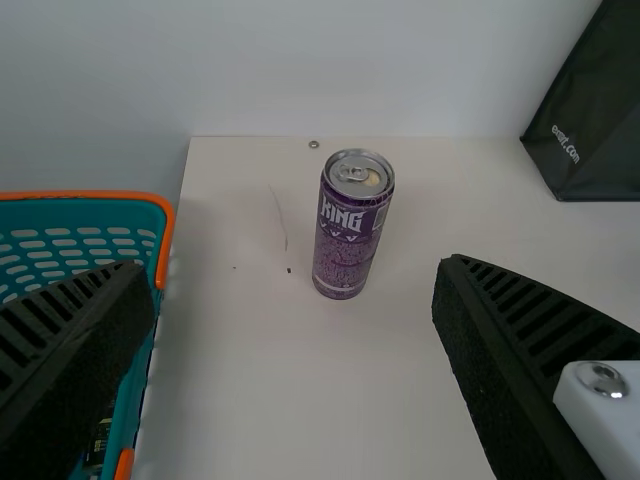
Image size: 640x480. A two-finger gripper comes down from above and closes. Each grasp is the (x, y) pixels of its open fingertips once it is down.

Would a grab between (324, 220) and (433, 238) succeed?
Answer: No

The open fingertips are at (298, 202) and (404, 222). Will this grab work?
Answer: Yes

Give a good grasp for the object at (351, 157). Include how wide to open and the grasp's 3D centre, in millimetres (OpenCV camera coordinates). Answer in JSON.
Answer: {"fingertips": [[307, 191], [400, 209]], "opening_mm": 77, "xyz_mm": [27, -27, 315]}

